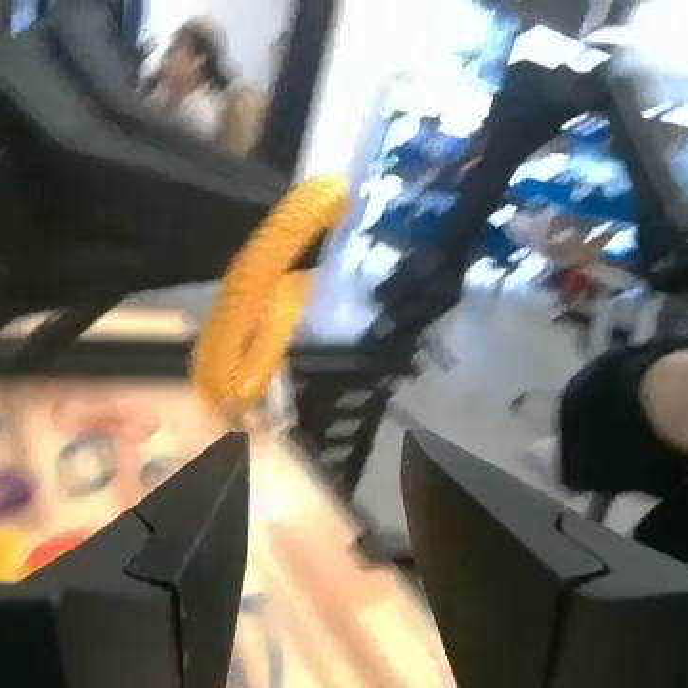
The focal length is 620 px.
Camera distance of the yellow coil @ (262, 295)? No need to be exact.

approximately 13 centimeters

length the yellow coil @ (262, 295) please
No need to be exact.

approximately 5 centimeters

